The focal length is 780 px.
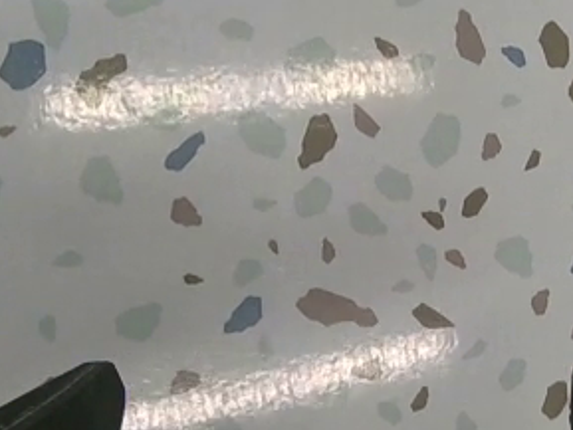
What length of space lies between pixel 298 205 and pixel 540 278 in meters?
0.107

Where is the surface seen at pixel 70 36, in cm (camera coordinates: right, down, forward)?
(-6.5, -5.4, 24.8)

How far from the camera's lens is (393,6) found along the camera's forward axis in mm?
282

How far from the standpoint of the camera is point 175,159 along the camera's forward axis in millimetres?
257

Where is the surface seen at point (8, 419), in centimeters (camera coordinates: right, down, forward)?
(-3.9, 2.9, 11.5)

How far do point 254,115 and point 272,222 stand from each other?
3.7 cm

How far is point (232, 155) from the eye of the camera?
10.37 inches

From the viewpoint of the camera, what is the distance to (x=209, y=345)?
0.261m

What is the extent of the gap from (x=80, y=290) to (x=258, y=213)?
6.2 centimetres

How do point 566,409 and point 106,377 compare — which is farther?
point 566,409

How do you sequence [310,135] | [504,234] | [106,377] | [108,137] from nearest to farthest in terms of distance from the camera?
[106,377], [108,137], [310,135], [504,234]

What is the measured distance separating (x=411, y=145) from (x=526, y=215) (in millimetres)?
58

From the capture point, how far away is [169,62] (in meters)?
0.257

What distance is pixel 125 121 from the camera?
0.253 metres

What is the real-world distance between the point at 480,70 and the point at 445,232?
64 mm

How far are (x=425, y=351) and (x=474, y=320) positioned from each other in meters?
0.025

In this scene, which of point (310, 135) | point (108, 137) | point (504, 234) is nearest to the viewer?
point (108, 137)

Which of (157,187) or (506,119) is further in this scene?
(506,119)

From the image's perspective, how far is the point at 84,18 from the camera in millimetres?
249

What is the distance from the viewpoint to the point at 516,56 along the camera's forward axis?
0.298 m

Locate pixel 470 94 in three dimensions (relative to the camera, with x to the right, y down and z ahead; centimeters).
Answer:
(7.1, -4.6, 29.2)

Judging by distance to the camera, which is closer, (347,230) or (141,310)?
(141,310)

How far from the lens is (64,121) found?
247 millimetres
